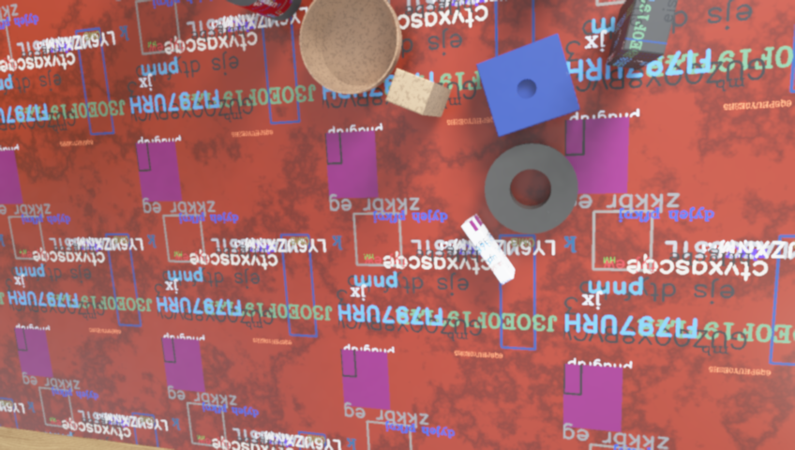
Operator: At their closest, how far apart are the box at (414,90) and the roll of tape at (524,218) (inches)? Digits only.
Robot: 2
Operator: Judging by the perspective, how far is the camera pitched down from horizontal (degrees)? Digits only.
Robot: 72
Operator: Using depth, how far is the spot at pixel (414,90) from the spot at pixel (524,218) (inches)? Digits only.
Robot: 5
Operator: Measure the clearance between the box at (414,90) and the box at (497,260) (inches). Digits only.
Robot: 3
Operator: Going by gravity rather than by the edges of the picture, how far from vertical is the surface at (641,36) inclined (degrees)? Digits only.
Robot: 90
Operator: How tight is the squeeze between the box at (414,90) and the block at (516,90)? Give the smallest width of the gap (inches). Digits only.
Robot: 1
